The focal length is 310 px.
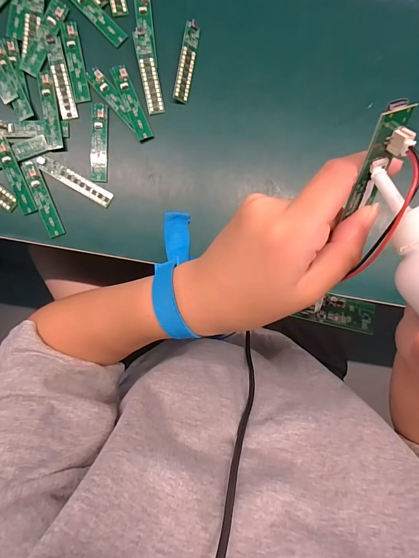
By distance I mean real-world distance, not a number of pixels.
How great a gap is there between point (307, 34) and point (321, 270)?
1.111ft

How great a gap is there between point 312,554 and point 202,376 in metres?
0.137

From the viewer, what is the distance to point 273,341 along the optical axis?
0.403 meters

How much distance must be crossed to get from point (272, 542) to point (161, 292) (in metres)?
0.169

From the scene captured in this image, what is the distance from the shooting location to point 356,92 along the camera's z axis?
0.361m

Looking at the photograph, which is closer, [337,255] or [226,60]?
[337,255]

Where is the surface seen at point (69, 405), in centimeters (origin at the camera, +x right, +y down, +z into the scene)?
(-10.1, 9.1, 22.6)

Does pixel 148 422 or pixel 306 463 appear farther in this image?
pixel 306 463

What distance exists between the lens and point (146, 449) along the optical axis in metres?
0.192

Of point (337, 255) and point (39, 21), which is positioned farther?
point (39, 21)

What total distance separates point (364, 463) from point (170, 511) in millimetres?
148

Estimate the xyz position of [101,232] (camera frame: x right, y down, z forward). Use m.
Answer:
(-0.123, -0.053, 0.355)

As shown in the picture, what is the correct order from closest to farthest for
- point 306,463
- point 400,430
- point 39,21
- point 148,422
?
point 148,422
point 306,463
point 400,430
point 39,21

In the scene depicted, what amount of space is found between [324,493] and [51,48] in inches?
19.23

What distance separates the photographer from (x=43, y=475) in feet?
0.565

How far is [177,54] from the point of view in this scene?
34.5 centimetres

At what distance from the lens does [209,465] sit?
0.698 ft

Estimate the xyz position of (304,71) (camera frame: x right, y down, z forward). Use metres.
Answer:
(0.108, -0.238, 0.358)

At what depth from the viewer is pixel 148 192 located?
1.168 feet

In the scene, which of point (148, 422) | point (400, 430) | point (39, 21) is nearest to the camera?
point (148, 422)

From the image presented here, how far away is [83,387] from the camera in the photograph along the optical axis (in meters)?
0.249

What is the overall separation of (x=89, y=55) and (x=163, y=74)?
83 millimetres

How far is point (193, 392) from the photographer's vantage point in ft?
0.839
